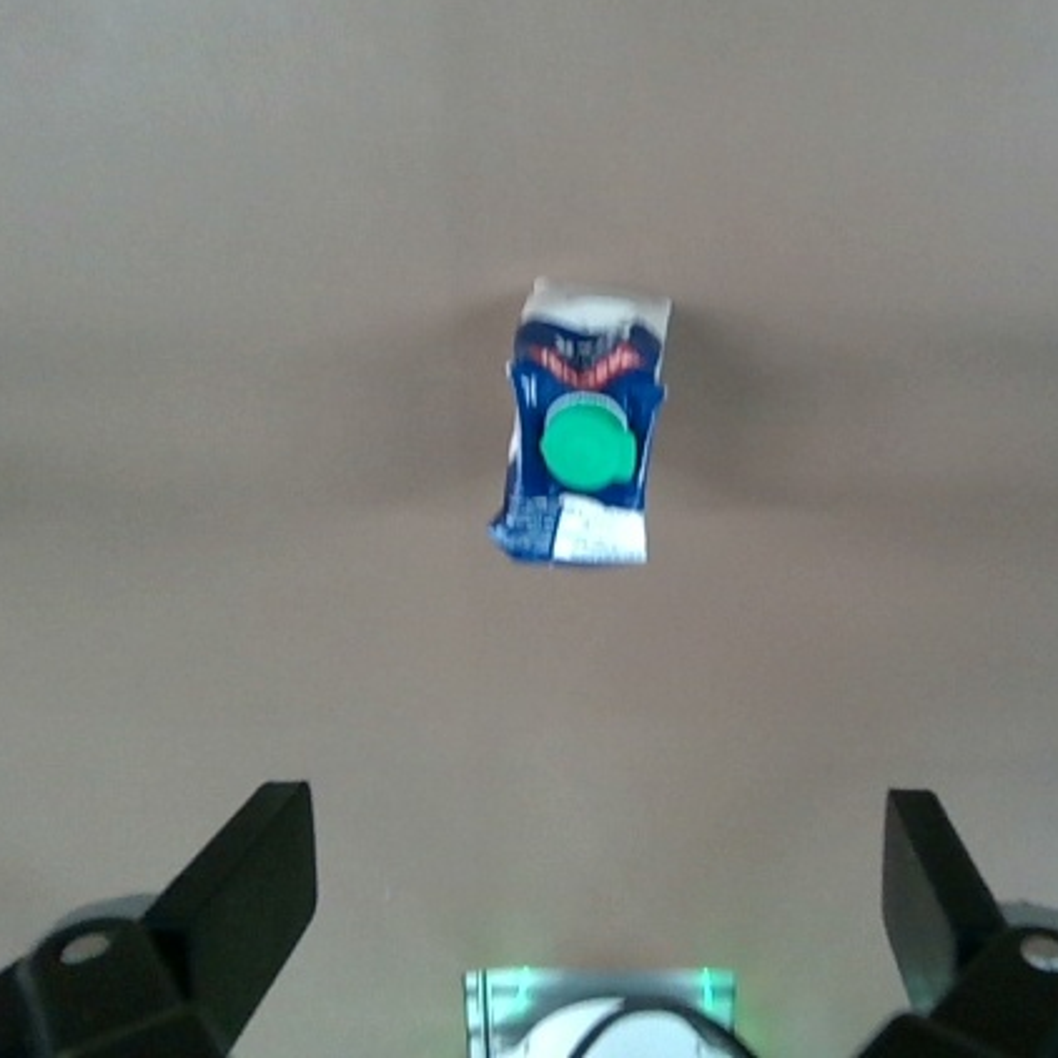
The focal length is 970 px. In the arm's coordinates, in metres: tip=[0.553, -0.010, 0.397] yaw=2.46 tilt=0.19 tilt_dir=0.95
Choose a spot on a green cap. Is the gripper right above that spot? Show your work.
Green cap: pixel (592, 450)
Going straight down, the gripper lands at: (630, 455)
Gap right in the image: about -0.013 m
Gap up in the image: about 0.002 m
Image right, in the arm's axes = (cos(yaw), sin(yaw)) = (cos(2.46), sin(2.46)) = (-0.777, 0.630)
Image up, in the arm's axes = (-sin(yaw), cos(yaw)) = (-0.630, -0.777)
Move = gap right * image right + gap up * image up = -0.013 * (-0.777, 0.630) + 0.002 * (-0.630, -0.777) = (0.009, -0.010) m
Goal = tip + move = (0.553, -0.010) + (0.009, -0.010) = (0.562, -0.020) m
Distance to move = sqrt(0.009^2 + (-0.010)^2) = 0.013 m
Lined up (within 0.02 m)? 0.013 < 0.02, so yes
